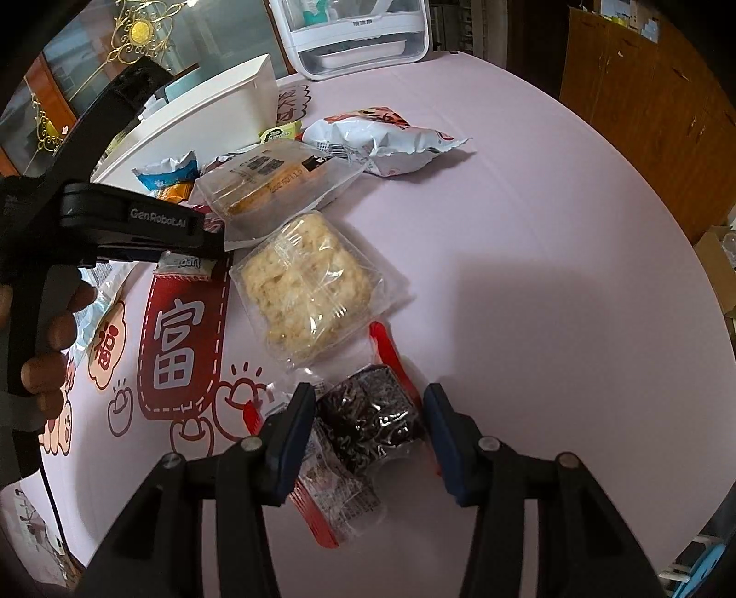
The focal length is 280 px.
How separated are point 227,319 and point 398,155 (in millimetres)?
153

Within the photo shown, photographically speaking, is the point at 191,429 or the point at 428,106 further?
the point at 428,106

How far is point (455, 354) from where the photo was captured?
5.28 inches

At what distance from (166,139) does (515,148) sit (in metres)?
0.366

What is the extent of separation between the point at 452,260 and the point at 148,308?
241mm

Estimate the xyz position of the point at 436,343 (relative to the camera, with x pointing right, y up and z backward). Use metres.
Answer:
(0.034, -0.014, -0.138)

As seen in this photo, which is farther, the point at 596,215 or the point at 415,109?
the point at 415,109

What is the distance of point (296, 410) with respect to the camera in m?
0.093

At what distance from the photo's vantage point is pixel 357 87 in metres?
0.317

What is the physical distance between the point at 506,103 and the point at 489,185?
0.204 metres

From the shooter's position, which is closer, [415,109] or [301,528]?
[301,528]

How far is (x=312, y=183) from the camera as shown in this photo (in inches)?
6.19

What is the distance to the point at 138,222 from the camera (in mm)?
89

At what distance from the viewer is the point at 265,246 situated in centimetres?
14.4

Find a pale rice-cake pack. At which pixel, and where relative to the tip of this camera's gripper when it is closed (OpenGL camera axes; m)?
(307,285), offset (-0.030, 0.051, -0.001)

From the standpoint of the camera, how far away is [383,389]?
0.111m

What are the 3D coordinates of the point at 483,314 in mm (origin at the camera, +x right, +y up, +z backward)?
(60, 1, -141)

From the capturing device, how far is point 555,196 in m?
0.170
